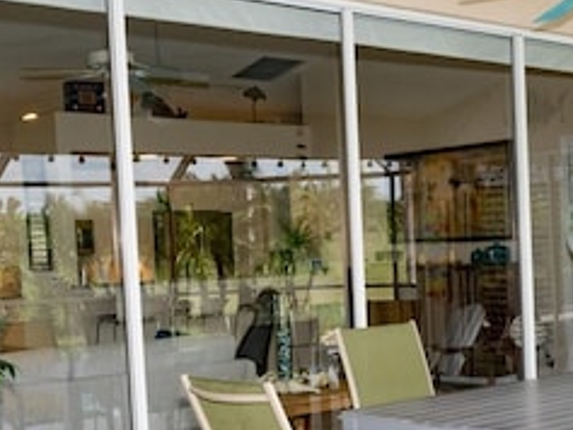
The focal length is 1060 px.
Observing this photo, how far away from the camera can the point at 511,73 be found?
5.80 m

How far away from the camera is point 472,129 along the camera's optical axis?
5.75m

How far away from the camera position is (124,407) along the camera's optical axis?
438 cm

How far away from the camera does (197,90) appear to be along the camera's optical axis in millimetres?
4848

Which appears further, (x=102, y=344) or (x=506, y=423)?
(x=102, y=344)

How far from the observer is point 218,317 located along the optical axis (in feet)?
15.8

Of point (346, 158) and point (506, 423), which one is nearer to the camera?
point (506, 423)

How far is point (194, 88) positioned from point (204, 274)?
813 millimetres

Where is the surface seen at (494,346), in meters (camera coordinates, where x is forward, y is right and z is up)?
(5.70, 1.13, -0.72)

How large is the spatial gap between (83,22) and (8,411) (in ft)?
5.05

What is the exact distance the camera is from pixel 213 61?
4.87 m

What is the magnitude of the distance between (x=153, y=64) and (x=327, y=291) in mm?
1308

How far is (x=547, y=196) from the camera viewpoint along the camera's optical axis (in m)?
5.97

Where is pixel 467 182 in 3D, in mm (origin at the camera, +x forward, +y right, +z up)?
(5736, 984, 181)

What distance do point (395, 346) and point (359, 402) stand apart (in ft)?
1.19

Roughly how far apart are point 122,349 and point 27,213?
0.64 meters

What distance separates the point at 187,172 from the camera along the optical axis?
4.74m

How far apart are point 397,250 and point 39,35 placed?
195cm

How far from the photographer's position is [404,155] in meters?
5.40

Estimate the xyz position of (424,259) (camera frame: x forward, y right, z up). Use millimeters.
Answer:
(5478, 713, -230)
